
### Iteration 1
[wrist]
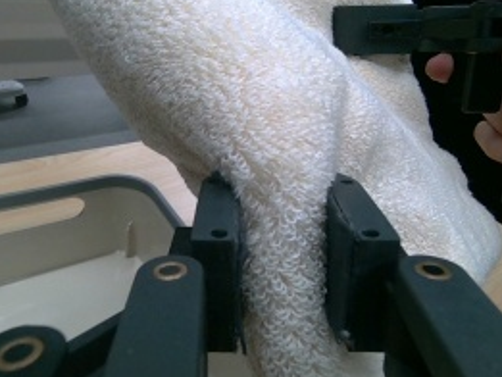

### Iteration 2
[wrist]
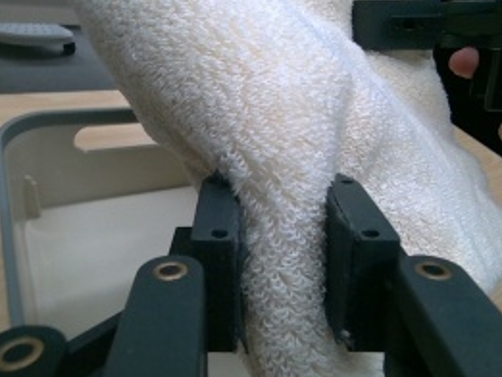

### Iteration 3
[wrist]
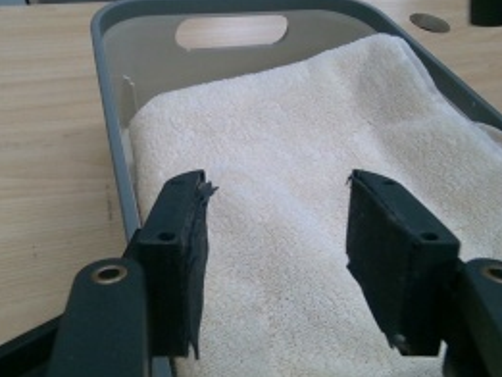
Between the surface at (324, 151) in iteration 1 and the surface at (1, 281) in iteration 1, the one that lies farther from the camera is the surface at (1, 281) in iteration 1.
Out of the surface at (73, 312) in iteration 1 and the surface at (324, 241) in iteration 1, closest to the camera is the surface at (324, 241) in iteration 1.
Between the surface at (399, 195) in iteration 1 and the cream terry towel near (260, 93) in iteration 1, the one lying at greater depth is the surface at (399, 195) in iteration 1.
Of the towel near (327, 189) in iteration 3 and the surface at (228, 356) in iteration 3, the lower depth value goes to the surface at (228, 356) in iteration 3.
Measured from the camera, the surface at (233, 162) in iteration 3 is 20.8 centimeters away.
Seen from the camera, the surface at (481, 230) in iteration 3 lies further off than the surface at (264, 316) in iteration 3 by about 3.0 centimeters.
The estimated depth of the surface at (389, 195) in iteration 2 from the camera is 14.2 centimeters.
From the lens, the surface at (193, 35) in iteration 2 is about 9.5 centimeters away.
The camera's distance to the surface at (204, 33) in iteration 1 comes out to 9.7 centimeters.
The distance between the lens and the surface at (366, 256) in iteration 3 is 9.4 centimeters.
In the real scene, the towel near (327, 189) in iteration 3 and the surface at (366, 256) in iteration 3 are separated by 11.5 centimeters, point to point.
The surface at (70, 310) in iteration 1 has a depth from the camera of 34.4 centimeters.
